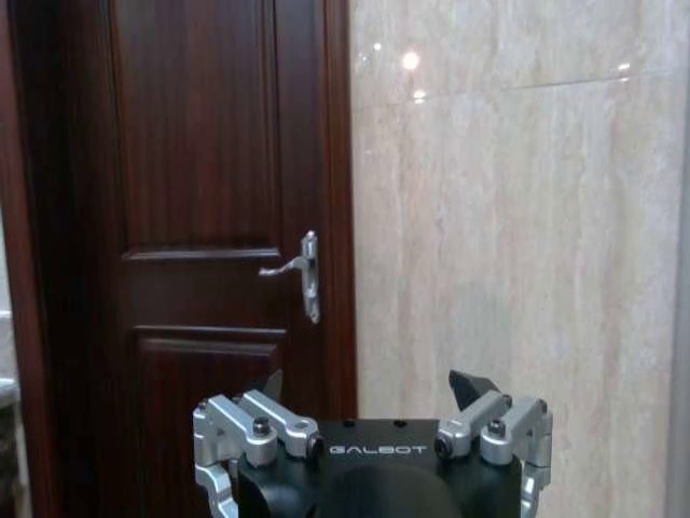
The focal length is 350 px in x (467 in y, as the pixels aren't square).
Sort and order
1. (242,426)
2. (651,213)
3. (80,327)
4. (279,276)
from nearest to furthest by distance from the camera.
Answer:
(242,426) → (651,213) → (279,276) → (80,327)

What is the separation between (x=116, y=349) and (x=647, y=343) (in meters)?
1.083

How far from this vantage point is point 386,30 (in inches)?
22.84

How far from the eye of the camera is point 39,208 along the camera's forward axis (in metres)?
0.766

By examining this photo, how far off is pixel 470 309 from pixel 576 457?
0.246 meters

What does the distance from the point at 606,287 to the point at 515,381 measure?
172 mm

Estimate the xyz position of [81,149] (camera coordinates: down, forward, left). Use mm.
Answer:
(-206, 833, 648)

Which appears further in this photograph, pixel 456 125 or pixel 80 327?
pixel 80 327

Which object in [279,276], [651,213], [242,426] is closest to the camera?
[242,426]

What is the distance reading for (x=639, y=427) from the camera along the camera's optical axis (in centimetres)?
54.1

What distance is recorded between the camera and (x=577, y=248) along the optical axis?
536 mm

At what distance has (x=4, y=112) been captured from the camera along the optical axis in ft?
2.389

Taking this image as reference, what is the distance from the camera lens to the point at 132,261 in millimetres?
830

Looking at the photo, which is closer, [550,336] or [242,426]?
[242,426]

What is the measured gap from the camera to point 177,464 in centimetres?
85.4

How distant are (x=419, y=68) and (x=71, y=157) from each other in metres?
0.824

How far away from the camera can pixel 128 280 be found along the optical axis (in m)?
0.836

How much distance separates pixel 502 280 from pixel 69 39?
1.029 m

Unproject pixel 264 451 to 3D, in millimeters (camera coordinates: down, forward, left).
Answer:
(45, 112, 28)

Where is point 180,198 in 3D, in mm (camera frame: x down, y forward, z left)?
(-112, 790, 386)

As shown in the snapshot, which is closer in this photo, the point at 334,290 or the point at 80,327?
the point at 334,290

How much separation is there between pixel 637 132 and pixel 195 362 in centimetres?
89.8

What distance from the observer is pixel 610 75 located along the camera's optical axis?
51.3 centimetres
